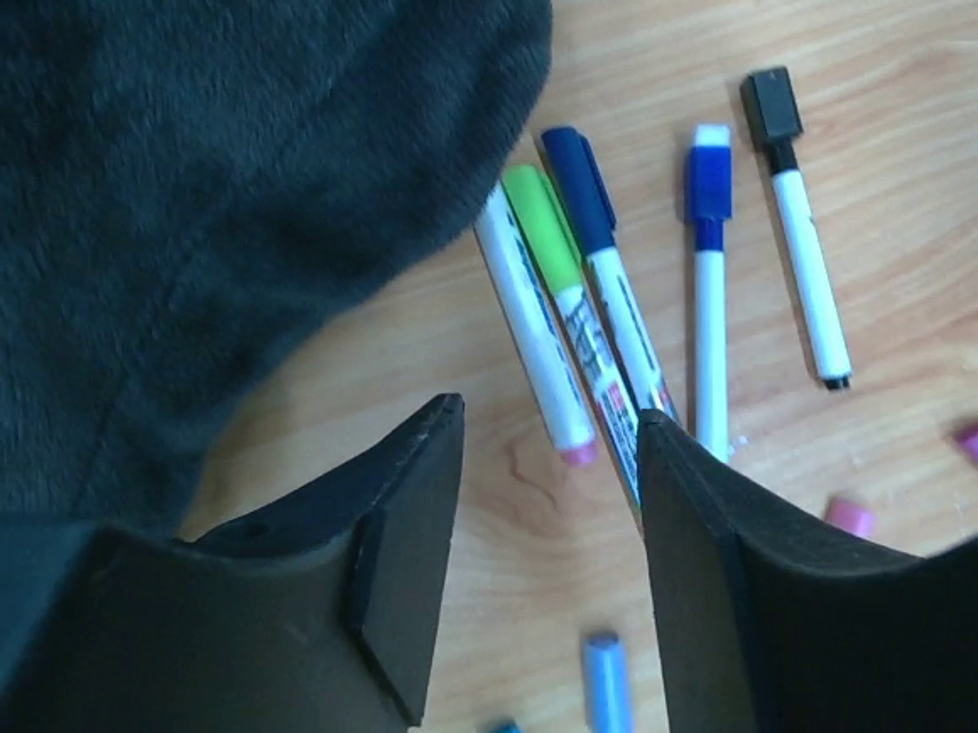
From the end effector fingertips to the dark blue cap @ (575, 176) it is 3.5 in.
Moving straight along its axis, the tool tip reaches the level of the black plush after 0.6 in.
For the fingertips to be even with the green cap @ (537, 206), the arm must advance 3.2 in.
Aligning the TCP with the black plush requires a shift to the left.
From the hand's current position, the black cap @ (772, 102) is to the right.
The fingertips would draw even with the black cap @ (772, 102) after a forward move of 4.3 in.
